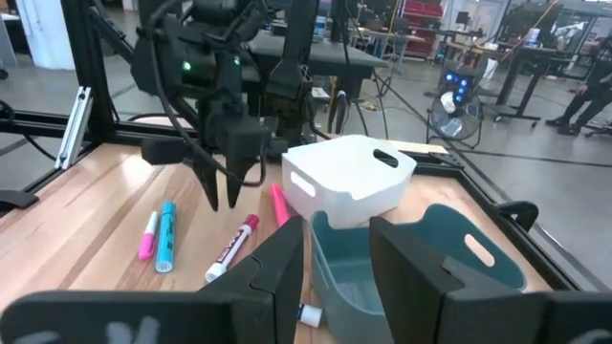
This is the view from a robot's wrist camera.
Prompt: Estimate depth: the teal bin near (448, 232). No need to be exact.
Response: ~40 centimetres.

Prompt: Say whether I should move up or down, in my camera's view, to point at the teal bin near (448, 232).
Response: Down.

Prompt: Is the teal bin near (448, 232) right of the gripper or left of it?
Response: Right.

